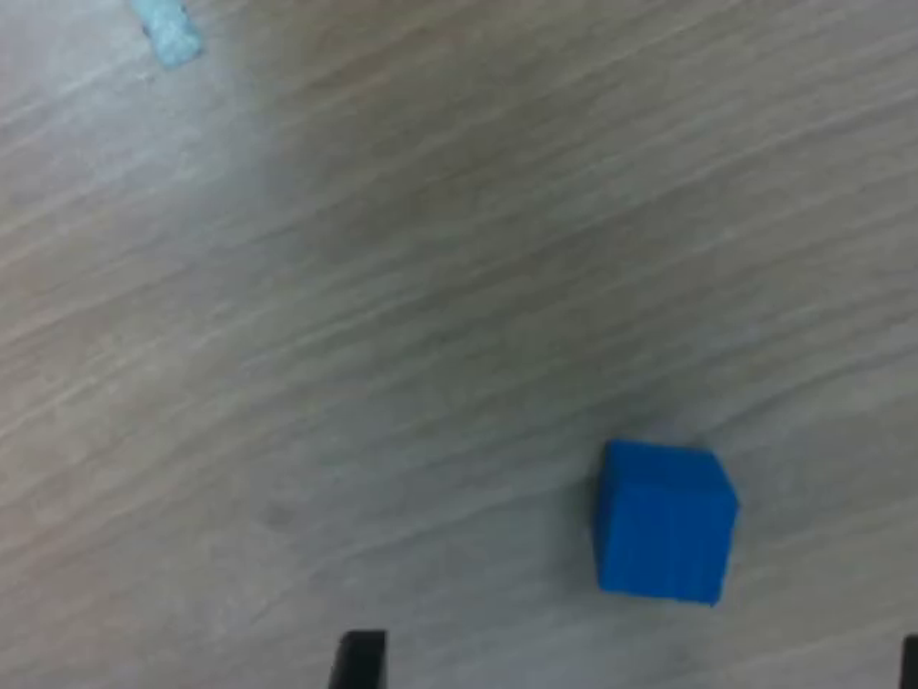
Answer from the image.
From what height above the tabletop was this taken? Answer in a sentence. The camera is at 20 centimeters.
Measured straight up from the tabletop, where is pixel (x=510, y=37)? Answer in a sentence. Its height is 0 centimeters.
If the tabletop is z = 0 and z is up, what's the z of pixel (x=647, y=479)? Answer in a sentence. Its height is 2 centimeters.
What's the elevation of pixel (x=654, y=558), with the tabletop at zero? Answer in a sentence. Its height is 3 centimeters.
